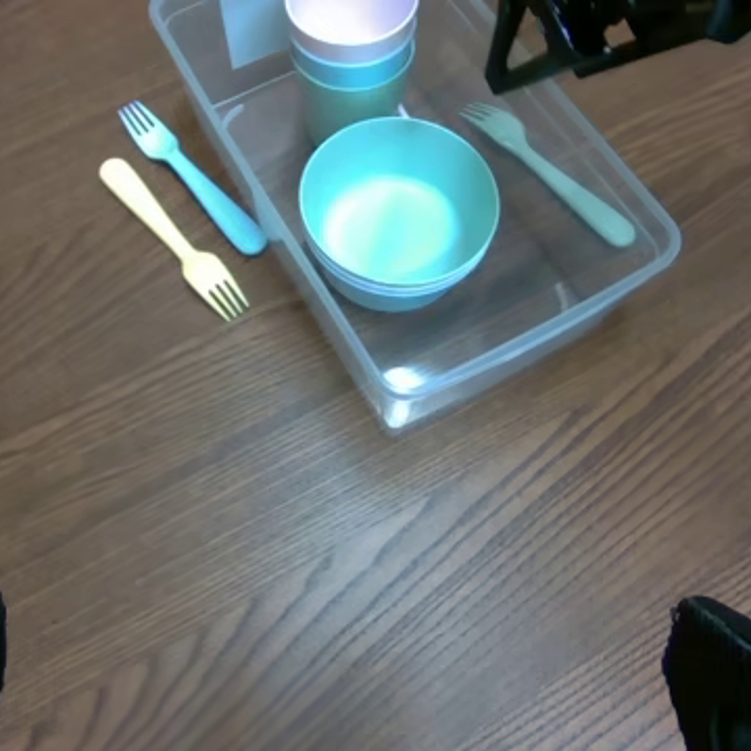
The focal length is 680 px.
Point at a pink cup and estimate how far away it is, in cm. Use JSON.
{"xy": [351, 32], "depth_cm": 38.0}
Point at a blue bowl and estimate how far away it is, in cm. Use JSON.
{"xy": [399, 188], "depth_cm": 45.7}
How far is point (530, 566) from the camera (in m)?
0.389
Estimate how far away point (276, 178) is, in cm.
49.0
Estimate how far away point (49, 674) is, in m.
0.373
